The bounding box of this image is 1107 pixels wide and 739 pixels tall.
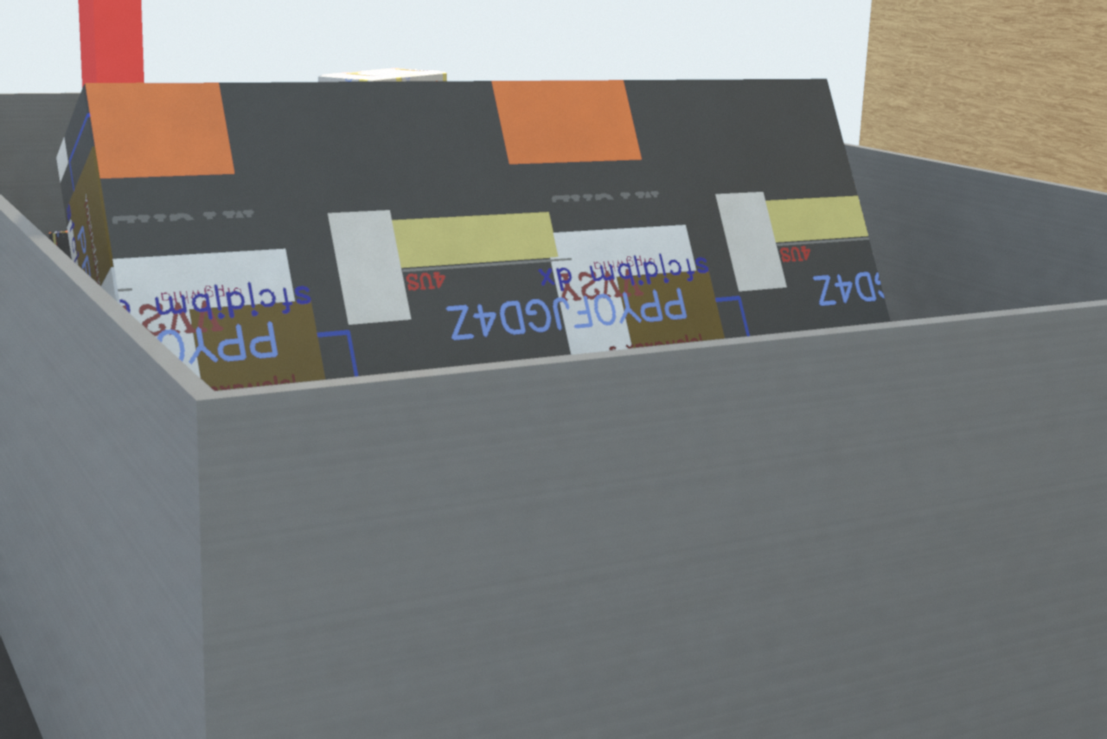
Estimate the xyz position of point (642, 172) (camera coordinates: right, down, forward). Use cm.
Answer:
(3.4, -7.5, 57.8)

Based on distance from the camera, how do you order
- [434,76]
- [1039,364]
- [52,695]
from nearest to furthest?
1. [1039,364]
2. [52,695]
3. [434,76]

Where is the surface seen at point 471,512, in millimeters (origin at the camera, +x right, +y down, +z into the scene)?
(-17, 30, 313)

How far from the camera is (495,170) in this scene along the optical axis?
550 mm

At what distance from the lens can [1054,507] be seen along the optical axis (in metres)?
0.399

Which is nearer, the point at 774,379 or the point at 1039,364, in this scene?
the point at 774,379

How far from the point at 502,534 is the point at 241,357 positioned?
0.647 feet

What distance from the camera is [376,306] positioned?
515 mm

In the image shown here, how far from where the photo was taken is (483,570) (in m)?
0.318

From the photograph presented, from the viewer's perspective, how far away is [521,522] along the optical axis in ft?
1.049

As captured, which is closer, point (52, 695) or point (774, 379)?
point (774, 379)

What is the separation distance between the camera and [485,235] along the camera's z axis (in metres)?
0.541

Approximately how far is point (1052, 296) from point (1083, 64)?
4.125m

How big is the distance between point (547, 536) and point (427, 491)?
1.23 inches

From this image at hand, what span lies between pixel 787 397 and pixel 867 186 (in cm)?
38.5

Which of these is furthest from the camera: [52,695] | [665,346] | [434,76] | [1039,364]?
[434,76]

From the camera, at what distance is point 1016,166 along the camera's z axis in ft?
15.653

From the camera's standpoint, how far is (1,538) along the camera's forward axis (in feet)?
1.762

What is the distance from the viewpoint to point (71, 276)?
37.8cm

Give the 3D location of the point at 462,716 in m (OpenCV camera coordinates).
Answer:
(-0.020, 0.074, 0.325)

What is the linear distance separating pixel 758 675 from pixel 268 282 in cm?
22.3

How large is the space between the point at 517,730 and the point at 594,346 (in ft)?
0.766
